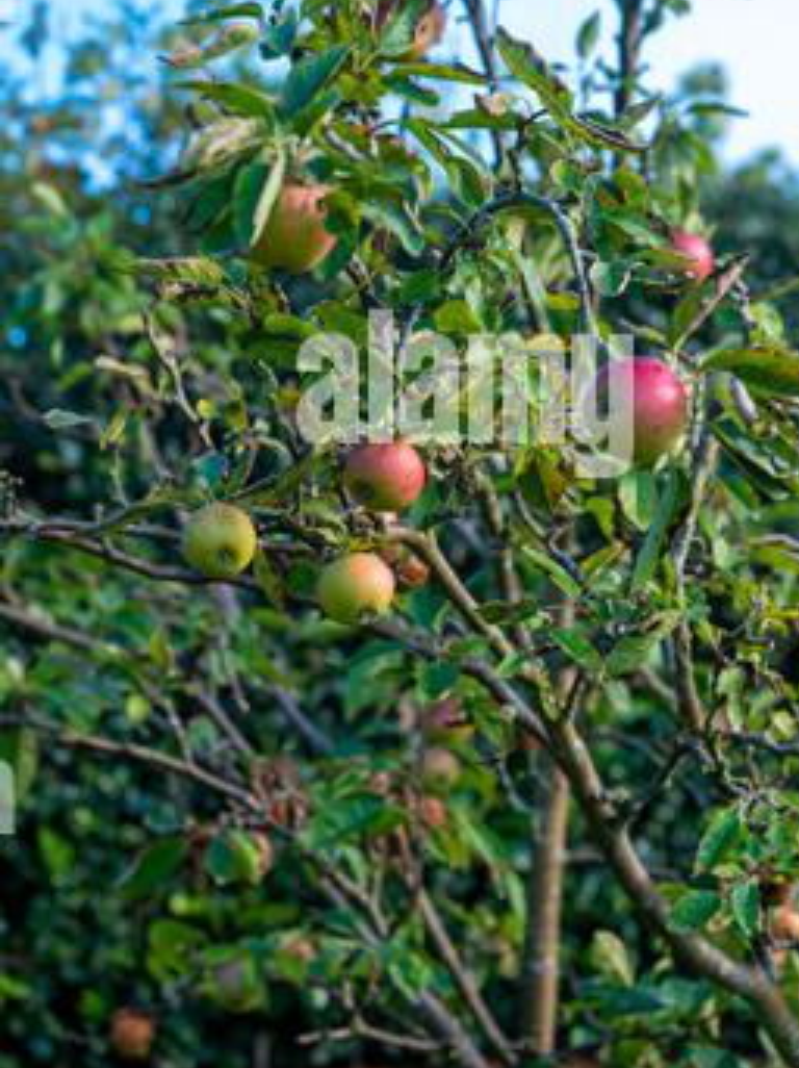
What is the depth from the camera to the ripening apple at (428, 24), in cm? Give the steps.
Edges: (438, 2), (421, 54)
Real span across the line of sight ≈ 8.1 cm
Span in pixels = √((438 − 421)² + (54 − 2)²) = 55 px
Focal length ≈ 1710 px
Depth = focal length × real span ÷ span in pixels = 1710 × 8.1 ÷ 55 = 251.8 cm
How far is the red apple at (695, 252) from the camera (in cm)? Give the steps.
Edges: (678, 230), (706, 279)
Real span across the line of sight ≈ 7.4 cm
Span in pixels = √((706 − 678)² + (279 − 230)²) = 56 px
Depth = focal length × real span ÷ span in pixels = 1710 × 7.4 ÷ 56 = 226.0 cm
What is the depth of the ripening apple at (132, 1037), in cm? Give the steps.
Edges: (132, 1008), (132, 1059)
Real span across the line of sight ≈ 12.1 cm
Span in pixels = 1059 − 1008 = 51 px
Depth = focal length × real span ÷ span in pixels = 1710 × 12.1 ÷ 51 = 405.7 cm
